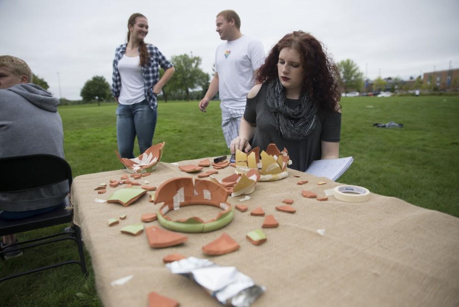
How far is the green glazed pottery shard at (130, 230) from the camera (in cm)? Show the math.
Opposite edges: (120, 230), (144, 228)
Physical span ≈ 8.5 cm
Span in the image = √((144 − 120)² + (230 − 228)²) = 24 px
Focal length ≈ 290 px
Distance = focal length × physical span / span in the image = 290 × 8.5 / 24 = 102.7 cm
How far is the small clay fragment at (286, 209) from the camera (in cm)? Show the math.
Opposite edges: (275, 207), (295, 210)
Physical span ≈ 8.3 cm
Span in the image = √((295 − 275)² + (210 − 207)²) = 20 px
Distance = focal length × physical span / span in the image = 290 × 8.3 / 20 = 120.3 cm
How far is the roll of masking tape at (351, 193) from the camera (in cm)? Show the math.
Opposite edges: (333, 192), (370, 195)
Physical span ≈ 16.3 cm
Span in the image = √((370 − 333)² + (195 − 192)²) = 37 px
Distance = focal length × physical span / span in the image = 290 × 16.3 / 37 = 127.8 cm
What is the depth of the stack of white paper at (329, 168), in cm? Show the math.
Opposite edges: (305, 172), (349, 166)
Physical span ≈ 29.4 cm
Span in the image = √((349 − 305)² + (172 − 166)²) = 44 px
Distance = focal length × physical span / span in the image = 290 × 29.4 / 44 = 193.8 cm
